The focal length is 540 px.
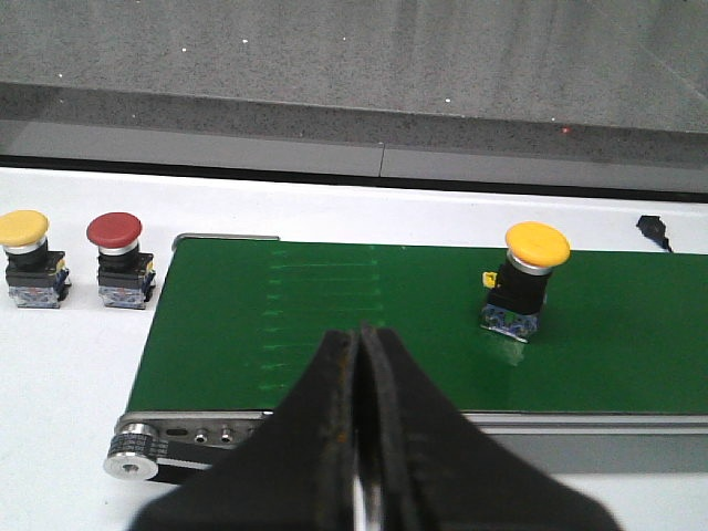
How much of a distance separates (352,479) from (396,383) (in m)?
0.020

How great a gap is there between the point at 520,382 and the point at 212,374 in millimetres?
188

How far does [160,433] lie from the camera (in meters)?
0.303

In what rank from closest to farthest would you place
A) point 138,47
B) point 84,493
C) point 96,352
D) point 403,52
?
point 84,493
point 96,352
point 138,47
point 403,52

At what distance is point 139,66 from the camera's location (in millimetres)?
570

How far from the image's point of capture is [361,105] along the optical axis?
1.804ft

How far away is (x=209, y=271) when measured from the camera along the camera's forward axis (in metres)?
0.391

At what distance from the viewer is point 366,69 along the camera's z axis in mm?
621

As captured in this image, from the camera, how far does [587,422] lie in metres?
0.331

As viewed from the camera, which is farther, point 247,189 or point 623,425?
point 247,189

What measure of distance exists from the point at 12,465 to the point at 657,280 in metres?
0.469

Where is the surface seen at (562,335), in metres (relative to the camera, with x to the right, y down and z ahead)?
(0.141, 0.065, 0.371)

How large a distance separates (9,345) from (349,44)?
1.570ft

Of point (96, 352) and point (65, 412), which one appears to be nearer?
point (65, 412)

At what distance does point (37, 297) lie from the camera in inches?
16.92

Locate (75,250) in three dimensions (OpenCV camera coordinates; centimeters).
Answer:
(-25.2, 0.9, 49.3)

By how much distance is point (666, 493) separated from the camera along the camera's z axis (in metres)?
0.365

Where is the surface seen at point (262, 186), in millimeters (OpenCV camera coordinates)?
(-101, -60, 593)

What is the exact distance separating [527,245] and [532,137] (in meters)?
0.270

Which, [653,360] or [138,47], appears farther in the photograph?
[138,47]

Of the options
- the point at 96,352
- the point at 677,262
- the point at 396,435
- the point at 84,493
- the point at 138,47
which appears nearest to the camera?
the point at 396,435

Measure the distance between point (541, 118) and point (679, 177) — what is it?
0.200 m

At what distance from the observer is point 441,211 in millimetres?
586
